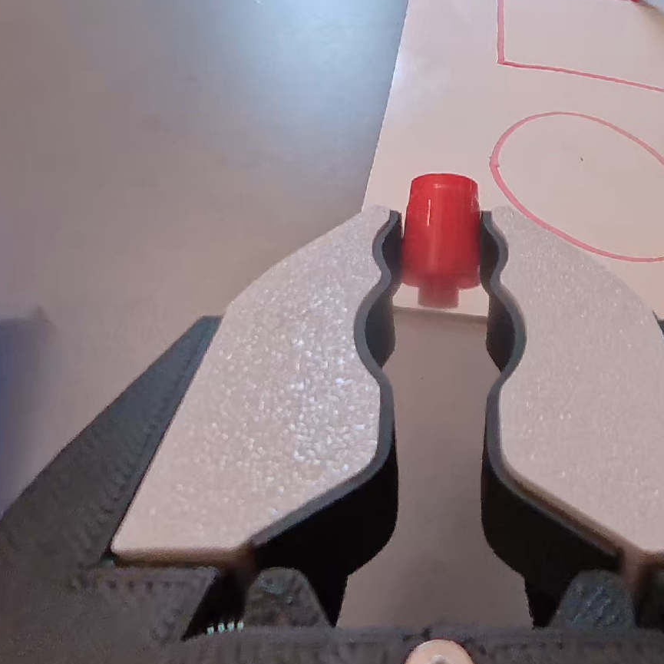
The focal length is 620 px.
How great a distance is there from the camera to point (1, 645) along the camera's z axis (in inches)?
2.58

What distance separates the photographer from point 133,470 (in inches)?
3.11

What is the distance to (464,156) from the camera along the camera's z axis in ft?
0.795

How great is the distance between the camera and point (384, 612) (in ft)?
0.576

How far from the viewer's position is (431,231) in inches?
5.04

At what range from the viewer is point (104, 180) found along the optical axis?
0.255 metres

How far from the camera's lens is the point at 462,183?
0.427 ft

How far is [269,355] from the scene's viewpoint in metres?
0.092

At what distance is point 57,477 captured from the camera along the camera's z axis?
3.13 inches
